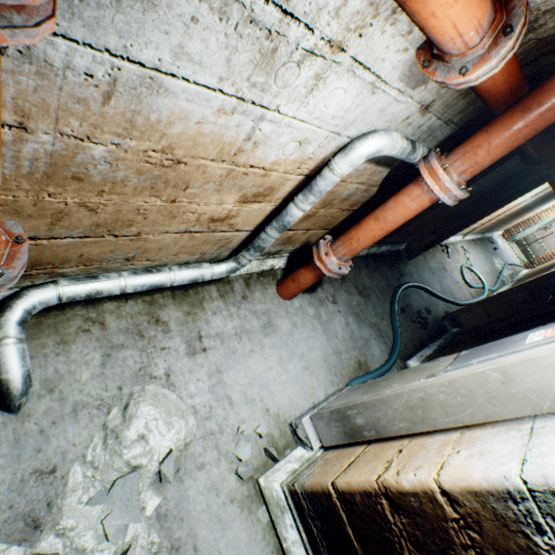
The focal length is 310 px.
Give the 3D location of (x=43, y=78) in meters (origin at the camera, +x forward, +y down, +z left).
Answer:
(0.88, -0.57, 0.66)

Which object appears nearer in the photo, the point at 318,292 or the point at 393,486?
the point at 393,486

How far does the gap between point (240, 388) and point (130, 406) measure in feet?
2.61

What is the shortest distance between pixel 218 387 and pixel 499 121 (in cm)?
246

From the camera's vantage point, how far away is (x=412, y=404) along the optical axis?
1812 millimetres

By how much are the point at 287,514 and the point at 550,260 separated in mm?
13102

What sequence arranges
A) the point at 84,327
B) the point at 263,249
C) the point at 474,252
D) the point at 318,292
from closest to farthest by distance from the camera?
the point at 84,327 < the point at 263,249 < the point at 318,292 < the point at 474,252

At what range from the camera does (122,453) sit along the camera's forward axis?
1768 mm

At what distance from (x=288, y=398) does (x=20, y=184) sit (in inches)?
89.0

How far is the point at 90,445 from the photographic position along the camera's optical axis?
1736 mm

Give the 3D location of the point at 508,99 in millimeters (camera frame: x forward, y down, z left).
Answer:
(1708, -1002, -1302)

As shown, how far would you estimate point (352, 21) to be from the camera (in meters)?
1.11

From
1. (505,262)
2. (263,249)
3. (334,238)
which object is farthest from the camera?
(505,262)

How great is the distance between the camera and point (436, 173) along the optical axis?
6.20ft

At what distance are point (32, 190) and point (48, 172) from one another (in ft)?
0.39

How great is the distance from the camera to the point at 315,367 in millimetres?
2979

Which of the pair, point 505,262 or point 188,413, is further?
point 505,262

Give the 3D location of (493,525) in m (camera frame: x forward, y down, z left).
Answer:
(1.23, 0.98, -0.85)

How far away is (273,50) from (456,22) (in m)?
0.63

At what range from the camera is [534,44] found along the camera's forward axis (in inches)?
62.8

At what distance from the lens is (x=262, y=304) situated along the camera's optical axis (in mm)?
2957

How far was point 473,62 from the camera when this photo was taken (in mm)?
1212

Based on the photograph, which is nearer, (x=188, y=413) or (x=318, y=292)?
(x=188, y=413)
